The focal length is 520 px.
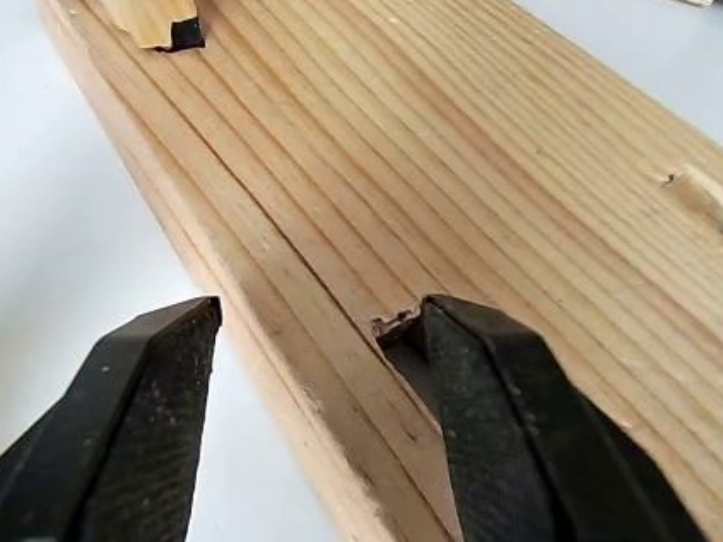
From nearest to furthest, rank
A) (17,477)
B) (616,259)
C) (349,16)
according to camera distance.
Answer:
(17,477) → (616,259) → (349,16)

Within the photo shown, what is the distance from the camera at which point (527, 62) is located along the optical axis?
19.8 cm

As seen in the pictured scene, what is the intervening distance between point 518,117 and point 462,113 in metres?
0.019

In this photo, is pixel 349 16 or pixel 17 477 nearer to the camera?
pixel 17 477

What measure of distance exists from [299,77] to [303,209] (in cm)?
5.8

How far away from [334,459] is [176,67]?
0.132m

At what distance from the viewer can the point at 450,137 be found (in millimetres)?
167

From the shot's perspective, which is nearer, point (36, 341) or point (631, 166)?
point (36, 341)

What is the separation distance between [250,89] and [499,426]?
13.5 cm

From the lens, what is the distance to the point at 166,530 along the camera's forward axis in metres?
0.068

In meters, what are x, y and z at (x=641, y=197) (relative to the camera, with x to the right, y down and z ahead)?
(0.083, -0.022, 0.166)

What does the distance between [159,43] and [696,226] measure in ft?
0.573

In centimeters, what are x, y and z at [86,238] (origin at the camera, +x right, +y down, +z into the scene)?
(-7.9, -0.9, 14.2)

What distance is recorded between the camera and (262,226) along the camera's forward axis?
0.439 feet

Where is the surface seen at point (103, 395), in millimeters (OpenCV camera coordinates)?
(-32, 15, 61)

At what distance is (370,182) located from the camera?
0.491ft

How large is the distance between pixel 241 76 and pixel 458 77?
0.075 metres

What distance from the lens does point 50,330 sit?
0.411ft

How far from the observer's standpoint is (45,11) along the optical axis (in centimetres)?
18.4

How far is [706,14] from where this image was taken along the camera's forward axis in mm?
266

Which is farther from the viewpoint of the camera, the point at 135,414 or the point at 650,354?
the point at 650,354

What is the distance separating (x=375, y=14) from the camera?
7.89 inches

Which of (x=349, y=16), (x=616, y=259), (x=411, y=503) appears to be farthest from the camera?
(x=349, y=16)
